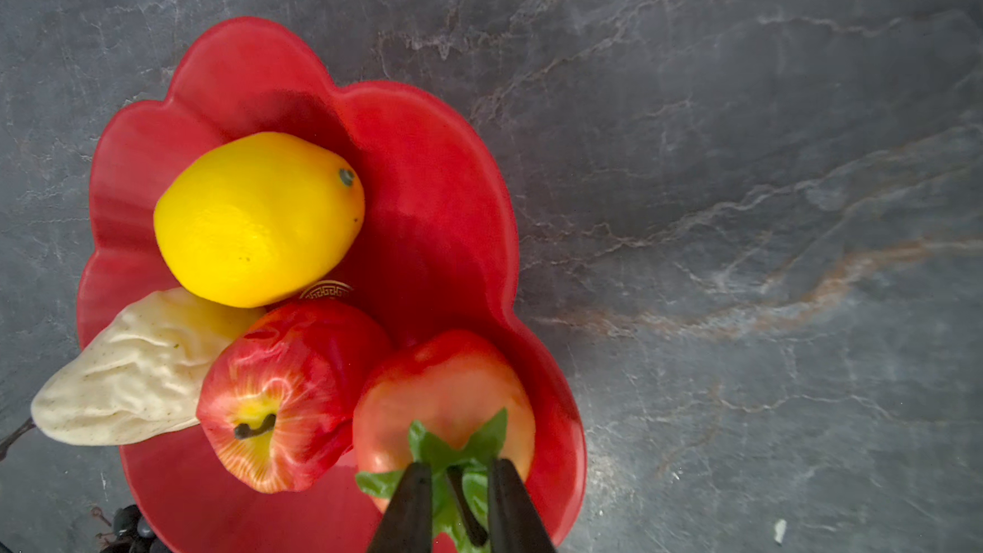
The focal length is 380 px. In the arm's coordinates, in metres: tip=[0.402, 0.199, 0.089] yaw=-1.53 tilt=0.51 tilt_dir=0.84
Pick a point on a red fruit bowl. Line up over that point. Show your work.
Red fruit bowl: at (432, 174)
Where the gripper would land: (453, 478)
Error right in the picture ≈ -0.025 m
Error up in the picture ≈ 0.074 m
Picture right, in the arm's axes = (cos(yaw), sin(yaw)) = (cos(-1.53), sin(-1.53)) = (0.041, -0.999)
Picture up, in the arm's axes = (-sin(yaw), cos(yaw)) = (0.999, 0.041)
Move = error right × picture right + error up × picture up = -0.025 × (0.041, -0.999) + 0.074 × (0.999, 0.041) = (0.073, 0.028) m
Target = tip + move = (0.402, 0.199) + (0.073, 0.028) = (0.475, 0.227) m
Distance to move = √(0.073² + 0.028²) = 0.078 m
Lined up before the move (within 0.02 m)? 0.078 ≥ 0.02, so no
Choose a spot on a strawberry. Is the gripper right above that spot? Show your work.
Strawberry: at (443, 384)
Where the gripper would land: (453, 478)
Error right in the picture ≈ -0.009 m
Error up in the picture ≈ 0.014 m
Picture right, in the arm's axes = (cos(yaw), sin(yaw)) = (cos(-1.53), sin(-1.53)) = (0.041, -0.999)
Picture up, in the arm's axes = (-sin(yaw), cos(yaw)) = (0.999, 0.041)
Move = error right × picture right + error up × picture up = -0.009 × (0.041, -0.999) + 0.014 × (0.999, 0.041) = (0.014, 0.010) m
Target = tip + move = (0.402, 0.199) + (0.014, 0.010) = (0.416, 0.209) m
Distance to move = √(0.014² + 0.010²) = 0.017 m
Lined up (within 0.02 m)? 0.017 < 0.02, so yes
